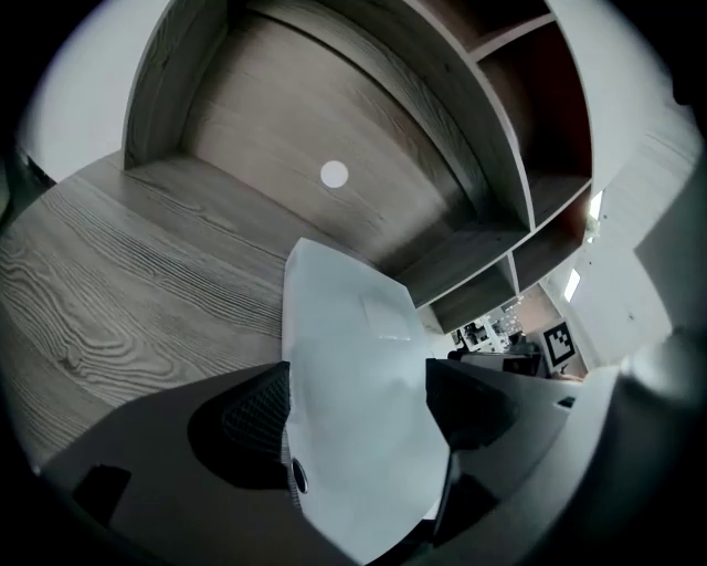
### How far into the scene is the spot at x=337, y=359, counting from the camera?
~5 in

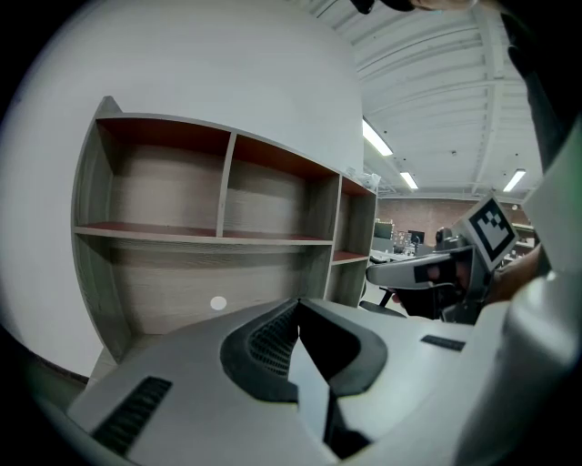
### How far into the scene is the spot at x=200, y=178, counting from the camera?
~12 in

